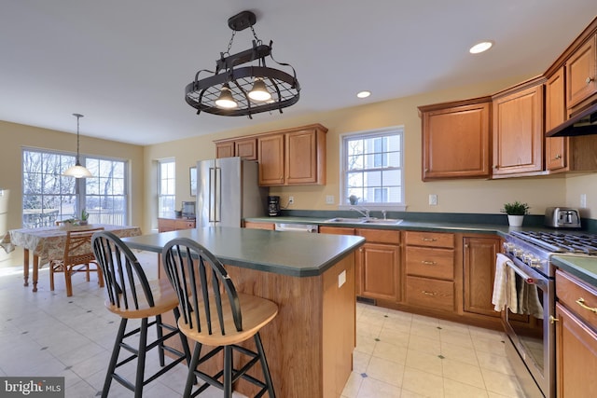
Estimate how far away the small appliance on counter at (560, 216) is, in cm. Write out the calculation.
Endpoints: (545, 217), (580, 217)
Physical span ≈ 30.1 cm
Apparent span = 580 − 545 = 35 px
Focal length ≈ 250 px
Depth = focal length × physical span ÷ apparent span = 250 × 30.1 ÷ 35 = 215.0 cm
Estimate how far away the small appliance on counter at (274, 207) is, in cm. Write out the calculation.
Endpoints: (273, 195), (274, 216)
Physical span ≈ 33.1 cm
Apparent span = √((274 − 273)² + (216 − 195)²) = 21 px
Depth = focal length × physical span ÷ apparent span = 250 × 33.1 ÷ 21 = 394.0 cm
